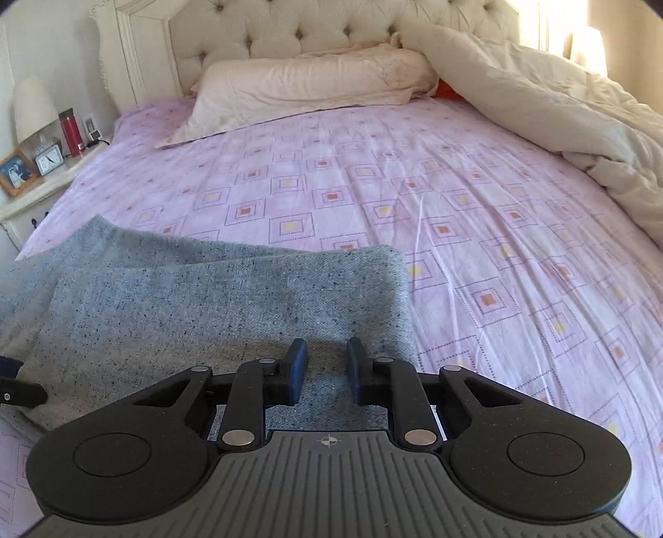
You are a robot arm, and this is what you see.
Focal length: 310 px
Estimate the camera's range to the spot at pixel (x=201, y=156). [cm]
About 43.8 cm.
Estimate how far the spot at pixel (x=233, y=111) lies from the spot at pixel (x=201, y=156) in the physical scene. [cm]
About 20.4 cm.
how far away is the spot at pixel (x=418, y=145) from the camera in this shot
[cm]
About 38.5 cm.
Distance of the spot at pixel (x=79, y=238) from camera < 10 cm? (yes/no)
No.
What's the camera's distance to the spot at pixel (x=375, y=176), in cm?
About 32.1 cm.
